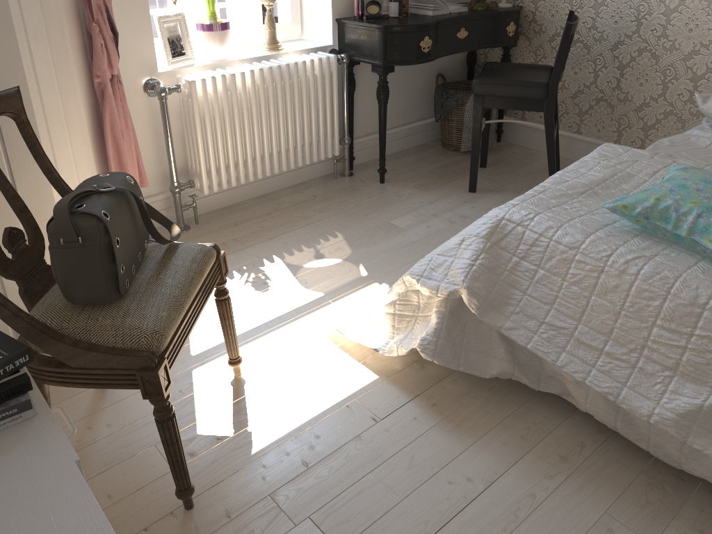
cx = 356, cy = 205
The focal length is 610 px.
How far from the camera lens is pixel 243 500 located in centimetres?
147

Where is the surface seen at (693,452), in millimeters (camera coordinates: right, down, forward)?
(772, 566, 1402)

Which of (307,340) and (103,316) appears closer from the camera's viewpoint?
(103,316)

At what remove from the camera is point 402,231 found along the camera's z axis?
2750 mm

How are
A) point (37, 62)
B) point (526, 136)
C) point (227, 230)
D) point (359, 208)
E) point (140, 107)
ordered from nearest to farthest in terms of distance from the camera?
point (37, 62) < point (140, 107) < point (227, 230) < point (359, 208) < point (526, 136)

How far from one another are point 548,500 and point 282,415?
722mm

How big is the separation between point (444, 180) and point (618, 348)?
73.9 inches

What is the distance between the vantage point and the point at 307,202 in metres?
3.05

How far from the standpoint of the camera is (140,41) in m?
2.51

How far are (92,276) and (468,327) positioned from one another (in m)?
1.02

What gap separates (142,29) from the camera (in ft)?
8.19

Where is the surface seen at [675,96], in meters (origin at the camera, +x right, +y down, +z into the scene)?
(1.58, -0.54, 3.03)

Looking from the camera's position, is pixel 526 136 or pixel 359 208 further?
pixel 526 136

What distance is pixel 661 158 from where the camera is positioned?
79.5 inches

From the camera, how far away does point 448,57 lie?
3.78 meters

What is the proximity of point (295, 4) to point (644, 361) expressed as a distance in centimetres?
249

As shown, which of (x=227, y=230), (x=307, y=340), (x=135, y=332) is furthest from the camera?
(x=227, y=230)

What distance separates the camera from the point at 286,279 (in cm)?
239

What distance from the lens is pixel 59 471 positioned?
1000mm

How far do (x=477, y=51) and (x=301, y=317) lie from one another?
94.0 inches

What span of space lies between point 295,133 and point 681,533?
2.20m

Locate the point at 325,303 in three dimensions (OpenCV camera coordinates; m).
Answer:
(-0.11, 0.36, 2.23)

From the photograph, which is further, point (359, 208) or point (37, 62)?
point (359, 208)
